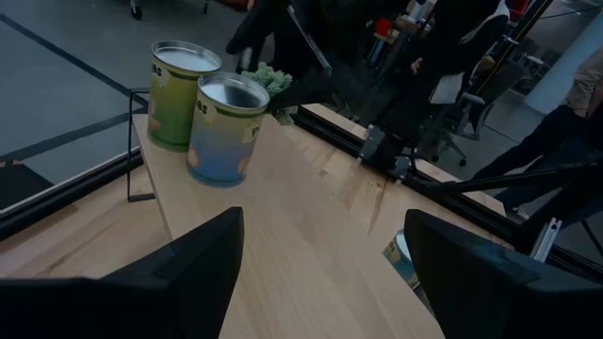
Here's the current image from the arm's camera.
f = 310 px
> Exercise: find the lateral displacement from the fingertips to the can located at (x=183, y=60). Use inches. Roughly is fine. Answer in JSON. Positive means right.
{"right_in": -5}
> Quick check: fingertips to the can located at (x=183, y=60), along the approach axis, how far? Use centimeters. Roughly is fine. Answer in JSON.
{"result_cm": 23}
